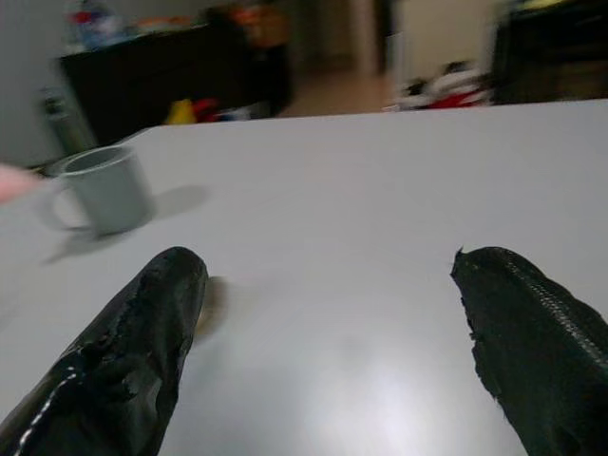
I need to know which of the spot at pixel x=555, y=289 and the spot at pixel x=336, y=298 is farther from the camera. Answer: the spot at pixel x=336, y=298
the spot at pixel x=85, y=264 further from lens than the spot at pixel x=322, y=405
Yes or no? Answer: yes
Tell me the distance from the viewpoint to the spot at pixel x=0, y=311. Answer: approximately 13.2 inches
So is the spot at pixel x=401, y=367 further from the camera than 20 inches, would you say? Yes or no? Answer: no
